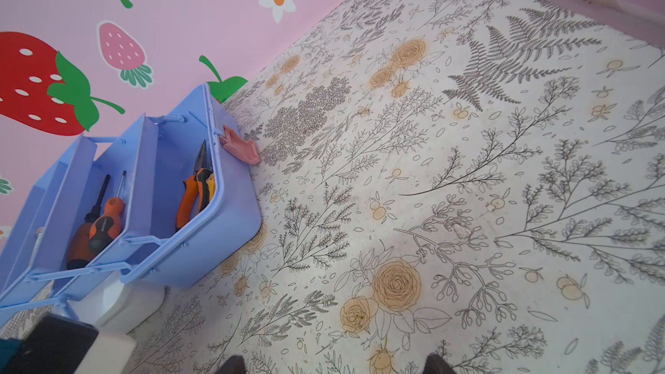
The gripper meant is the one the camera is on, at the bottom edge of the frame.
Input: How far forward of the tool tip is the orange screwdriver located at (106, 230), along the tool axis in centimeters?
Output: 19.7 cm
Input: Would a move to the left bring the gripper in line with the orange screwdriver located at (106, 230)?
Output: Yes
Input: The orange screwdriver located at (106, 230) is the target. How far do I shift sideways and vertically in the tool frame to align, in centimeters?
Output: Left 25.4 cm, then down 5.0 cm
